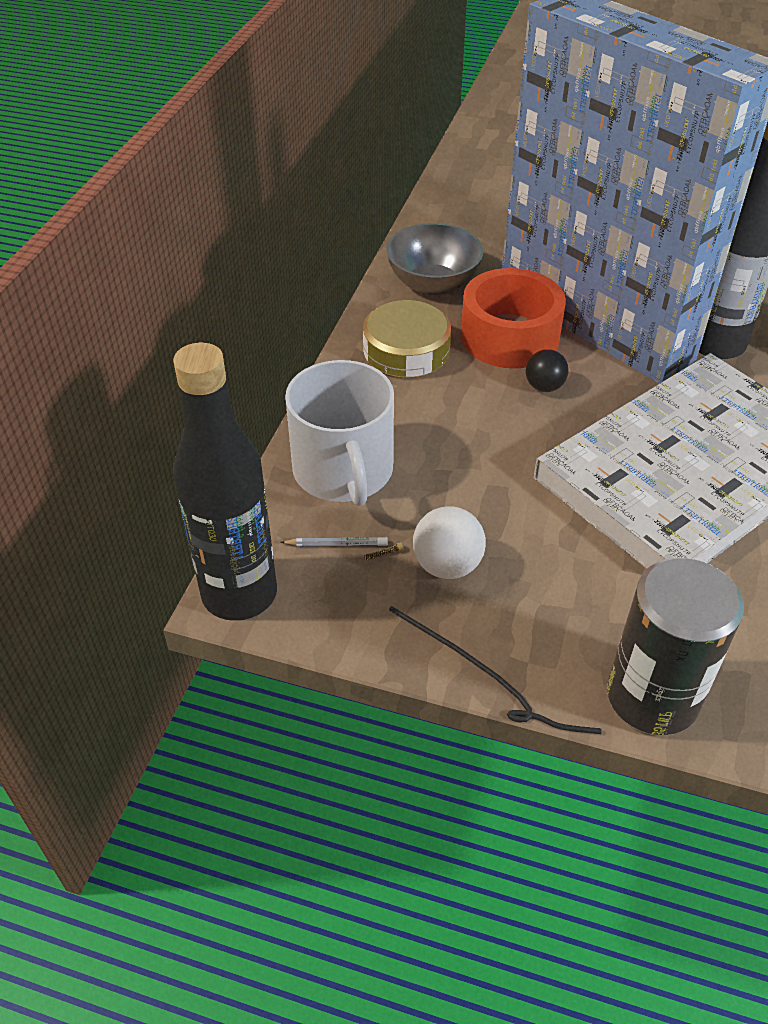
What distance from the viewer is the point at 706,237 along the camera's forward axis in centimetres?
82.9

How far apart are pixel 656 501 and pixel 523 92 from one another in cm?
38.9

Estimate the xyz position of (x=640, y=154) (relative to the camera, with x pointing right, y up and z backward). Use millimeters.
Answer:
(215, 299, -826)

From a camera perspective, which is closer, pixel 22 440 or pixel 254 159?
pixel 22 440

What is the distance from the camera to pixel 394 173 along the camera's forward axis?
1993 millimetres

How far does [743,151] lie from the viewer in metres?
0.788

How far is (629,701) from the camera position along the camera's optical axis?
2.211 feet

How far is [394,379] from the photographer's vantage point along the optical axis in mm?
947

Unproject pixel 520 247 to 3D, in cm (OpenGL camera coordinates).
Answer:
(13.7, 26.5, -98.9)

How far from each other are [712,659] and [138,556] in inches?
31.87

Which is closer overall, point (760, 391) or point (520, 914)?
point (760, 391)

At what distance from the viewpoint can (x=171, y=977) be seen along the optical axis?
1233 mm

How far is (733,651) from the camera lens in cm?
73.7

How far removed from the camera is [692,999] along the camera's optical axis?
1216 millimetres

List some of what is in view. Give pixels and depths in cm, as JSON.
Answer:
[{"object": "box", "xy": [631, 173], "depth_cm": 84.2}]

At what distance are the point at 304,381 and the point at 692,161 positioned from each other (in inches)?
14.21

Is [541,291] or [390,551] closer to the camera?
[390,551]

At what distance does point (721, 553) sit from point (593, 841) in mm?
692
